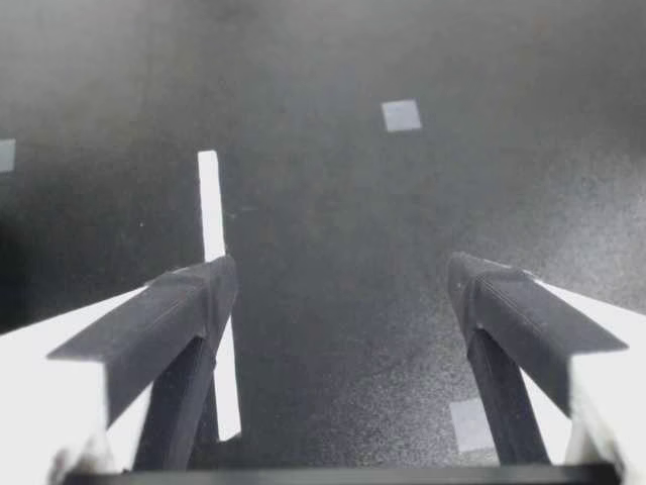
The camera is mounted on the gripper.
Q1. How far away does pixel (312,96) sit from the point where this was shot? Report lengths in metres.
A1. 0.318 m

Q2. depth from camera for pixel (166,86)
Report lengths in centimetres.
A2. 31.4 cm

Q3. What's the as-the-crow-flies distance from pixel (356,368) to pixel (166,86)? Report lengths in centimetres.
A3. 16.4 cm

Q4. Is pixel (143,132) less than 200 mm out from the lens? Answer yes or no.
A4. no

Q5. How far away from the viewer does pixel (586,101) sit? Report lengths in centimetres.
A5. 32.8 cm

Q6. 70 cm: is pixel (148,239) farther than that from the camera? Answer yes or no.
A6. no

